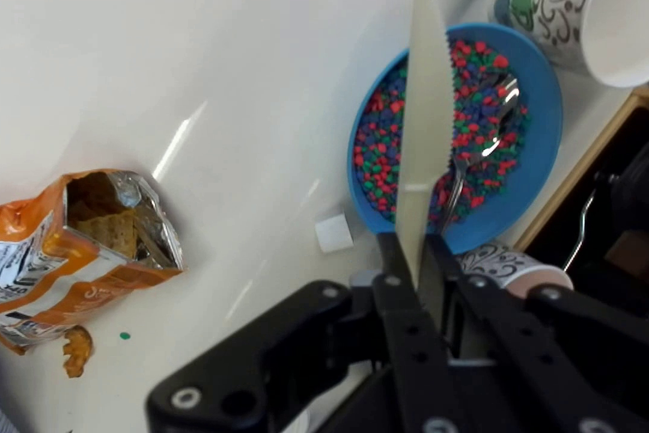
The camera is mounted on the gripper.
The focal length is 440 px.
open gripper how much for the small white block? Reply in plain English.
About 0.029 m.
Compare the metal spoon with the small white block: which one is closer to the camera? Reply in plain English.
The nearer one is the metal spoon.
Along the viewing direction, how far away is the orange bag? Reply in plain English.
Roughly 0.255 m.
